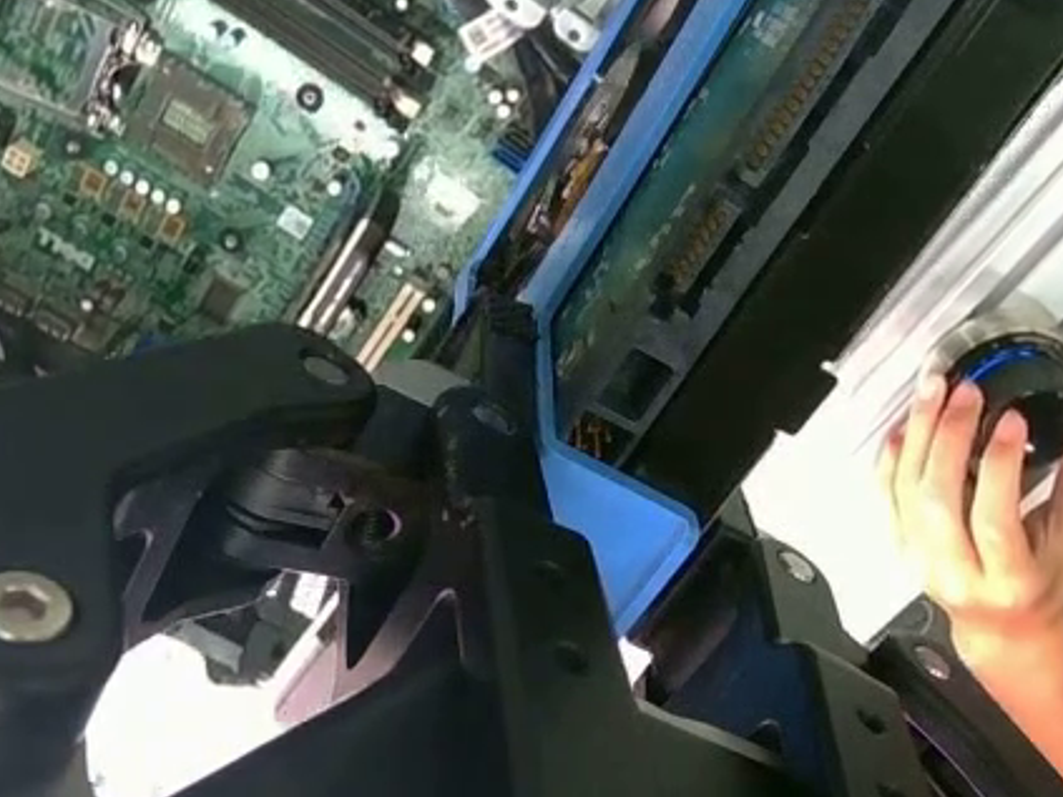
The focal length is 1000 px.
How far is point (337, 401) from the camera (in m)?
0.10
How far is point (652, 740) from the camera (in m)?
0.09
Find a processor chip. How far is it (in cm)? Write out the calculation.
Location: (184, 119)
Opposite edges: (141, 93), (233, 149)
Size in the image = √((233 − 141)² + (149 − 93)²) = 108 px
Real size ≈ 4.2 cm
Distance from the camera = focal length × real size ÷ size in the image = 1000 × 4.2 ÷ 108 = 38.9 cm
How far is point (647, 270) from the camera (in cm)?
12.1
